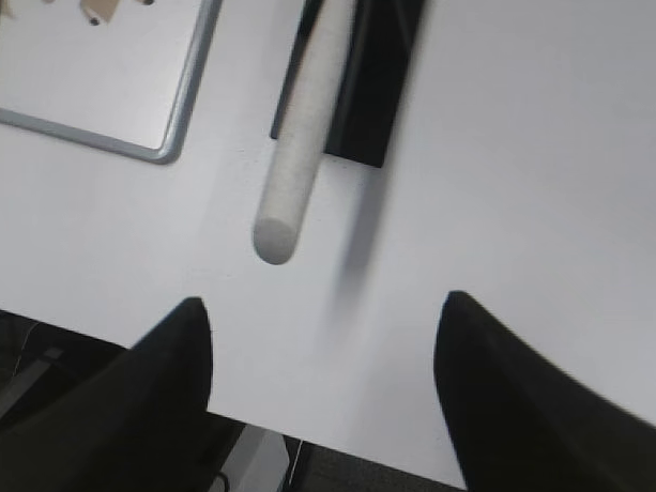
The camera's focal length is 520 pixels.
How far is the point at (432, 298) from me, looking through this camera? Tell me briefly.
Answer:
The camera is separated from the point at (432, 298) by 342 millimetres.
Verify: the point at (137, 408) has smaller depth from the camera than the point at (65, 270). (Y/N)
Answer:
Y.
How far would I have to move to get from the point at (187, 309) to the point at (359, 152) in a straight line? Tell me briefly.
Answer:
The point at (187, 309) and the point at (359, 152) are 250 millimetres apart.
For the log: distance between the point at (432, 298) and the point at (65, 270)? Tell me briefly.
Answer:
The point at (432, 298) and the point at (65, 270) are 239 millimetres apart.
